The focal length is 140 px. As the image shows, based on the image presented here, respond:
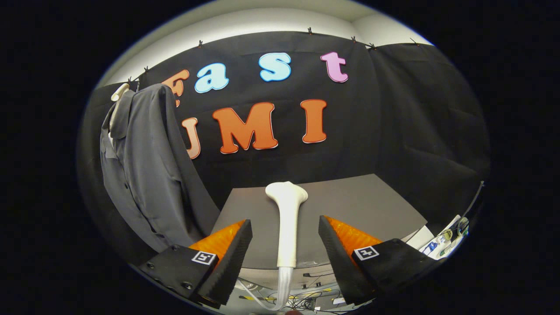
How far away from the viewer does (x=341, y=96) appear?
83.5 cm

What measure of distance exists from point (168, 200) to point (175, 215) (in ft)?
0.139

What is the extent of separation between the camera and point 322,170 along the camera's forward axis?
1.048 metres

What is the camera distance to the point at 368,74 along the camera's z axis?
2.451 ft

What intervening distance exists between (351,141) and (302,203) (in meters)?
0.804

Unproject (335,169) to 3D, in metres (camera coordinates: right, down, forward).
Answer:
(0.395, 0.054, 1.054)

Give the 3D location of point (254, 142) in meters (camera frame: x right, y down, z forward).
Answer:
(-0.190, -0.157, 0.909)

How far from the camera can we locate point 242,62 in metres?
0.676

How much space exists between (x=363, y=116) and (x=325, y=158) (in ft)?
1.554

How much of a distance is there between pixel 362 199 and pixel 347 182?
0.107m

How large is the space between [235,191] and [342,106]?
89.8 centimetres

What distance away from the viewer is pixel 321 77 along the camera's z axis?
76.8 centimetres

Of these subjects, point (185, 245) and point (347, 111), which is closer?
point (185, 245)

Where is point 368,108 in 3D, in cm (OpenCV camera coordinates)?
(63.6, -47.2, 86.8)

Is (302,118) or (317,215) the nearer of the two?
(317,215)

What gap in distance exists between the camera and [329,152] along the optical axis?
997 millimetres

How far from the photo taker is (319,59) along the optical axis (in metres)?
0.707

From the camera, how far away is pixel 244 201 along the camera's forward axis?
40.8 cm

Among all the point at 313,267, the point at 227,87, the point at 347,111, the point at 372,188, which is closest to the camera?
the point at 313,267

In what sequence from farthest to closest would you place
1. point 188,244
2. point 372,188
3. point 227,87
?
1. point 227,87
2. point 372,188
3. point 188,244

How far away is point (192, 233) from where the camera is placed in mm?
255

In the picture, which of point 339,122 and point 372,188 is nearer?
point 372,188

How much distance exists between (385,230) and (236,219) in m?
0.369
